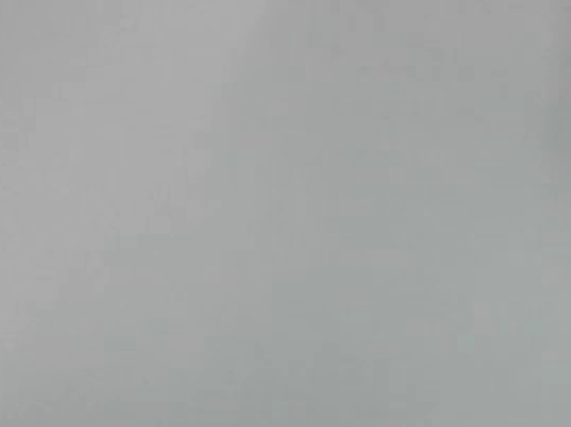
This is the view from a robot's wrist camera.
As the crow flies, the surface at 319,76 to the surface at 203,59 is 0.062 m.
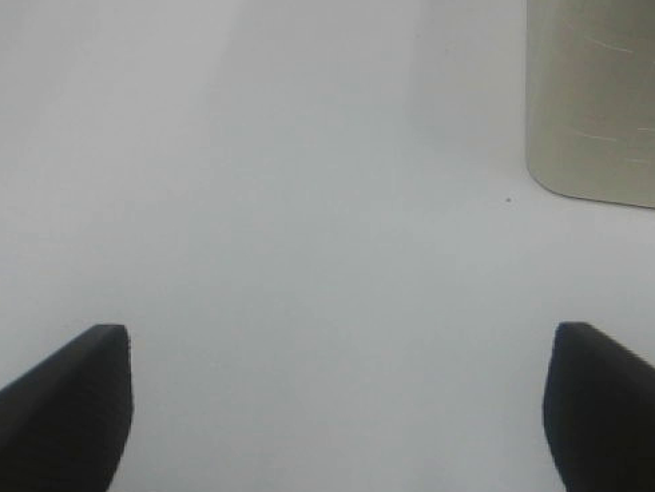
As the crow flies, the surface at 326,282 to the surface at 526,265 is 0.126 m.
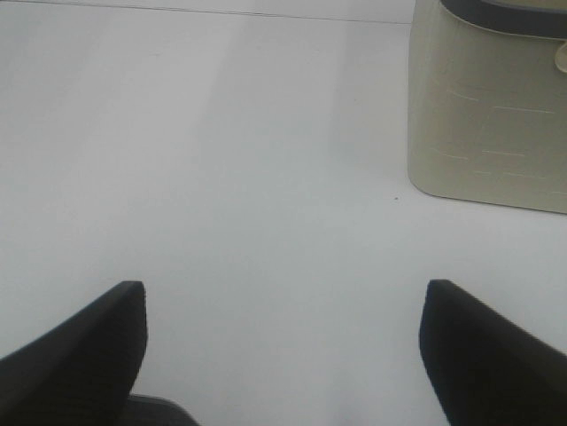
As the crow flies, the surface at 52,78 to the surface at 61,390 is 0.601 m.
